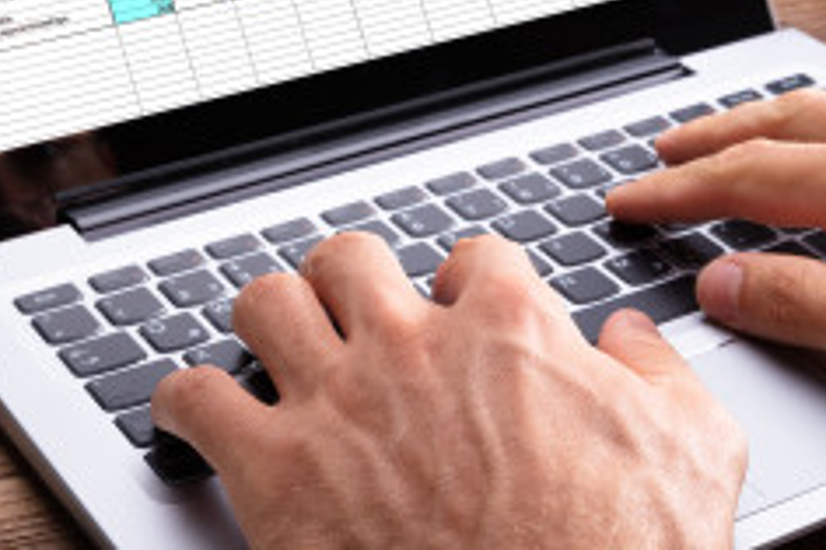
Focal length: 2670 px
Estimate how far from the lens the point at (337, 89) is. It's about 0.866 m away.
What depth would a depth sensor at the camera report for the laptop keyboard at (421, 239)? That's 0.808 m.
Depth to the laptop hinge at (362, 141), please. 0.867 m or so.
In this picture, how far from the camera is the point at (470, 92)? Looks like 0.888 m.
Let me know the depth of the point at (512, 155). 0.857 m from the camera.
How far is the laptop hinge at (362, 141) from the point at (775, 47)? Just about 0.159 m.
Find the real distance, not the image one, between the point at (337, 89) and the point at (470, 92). roughly 0.048 m
